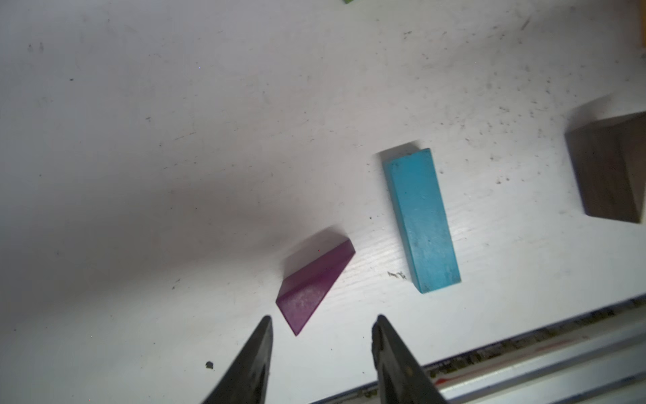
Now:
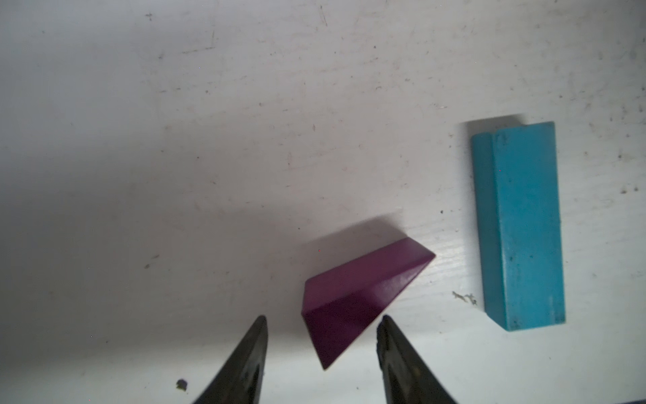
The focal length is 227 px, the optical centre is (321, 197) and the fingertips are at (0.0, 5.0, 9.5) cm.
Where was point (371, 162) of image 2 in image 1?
[315, 191]
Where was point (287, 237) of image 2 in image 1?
[266, 252]
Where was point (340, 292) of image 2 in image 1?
[300, 284]
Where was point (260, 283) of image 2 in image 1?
[252, 287]
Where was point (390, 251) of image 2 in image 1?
[335, 251]
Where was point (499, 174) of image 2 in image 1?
[398, 189]
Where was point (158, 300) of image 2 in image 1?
[184, 309]
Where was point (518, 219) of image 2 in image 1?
[416, 217]
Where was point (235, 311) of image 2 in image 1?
[238, 309]
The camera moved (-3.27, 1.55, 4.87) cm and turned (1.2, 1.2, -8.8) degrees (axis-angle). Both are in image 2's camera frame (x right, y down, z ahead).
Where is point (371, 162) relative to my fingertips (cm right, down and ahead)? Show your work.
Match in image 1: (315, 191)
Lens distortion: small
Corrected for the turn = (315, 191) rotated by (-1.2, -1.2, 8.8) degrees = (311, 195)
Shift in x = 311 - 371 = -60 px
Pixels from centre = 311 - 321 = -10 px
Depth = (focal length * move right - pixels from centre * move ahead) / shift = (227 * (-3.27) - (-10) * 4.87) / (-60) = (-742.29 - (-48.7)) / (-60) = -693.59 / (-60) = 11.6 cm
Right of the camera = (x - centre x) * depth / focal length = (371 - 321) * 11.6 / 227 = 2.6 cm
Down from the camera = (y - centre y) * depth / focal length = (162 - 197) * 11.6 / 227 = -1.8 cm
Offset = (right, down, depth) - fingertips = (2.6, -1.8, 11.6) - (0.0, 5.0, 9.5) = (2.6, -6.8, 2.1) cm
Would the fingertips close on that exact spot? no
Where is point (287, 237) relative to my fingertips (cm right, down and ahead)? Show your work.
Match in image 1: (266, 252)
Lens distortion: small
Corrected for the turn = (266, 252) rotated by (-1.2, -1.2, 8.8) degrees = (252, 248)
Shift in x = 252 - 287 = -35 px
Pixels from centre = 252 - 321 = -69 px
Depth = (focal length * move right - pixels from centre * move ahead) / shift = (227 * (-3.27) - (-69) * 4.87) / (-35) = (-742.29 - (-336.03)) / (-35) = -406.26 / (-35) = 11.6 cm
Right of the camera = (x - centre x) * depth / focal length = (287 - 321) * 11.6 / 227 = -1.7 cm
Down from the camera = (y - centre y) * depth / focal length = (237 - 197) * 11.6 / 227 = 2.0 cm
Offset = (right, down, depth) - fingertips = (-1.7, 2.0, 11.6) - (0.0, 5.0, 9.5) = (-1.7, -3.0, 2.1) cm
Would the fingertips close on that exact spot? no
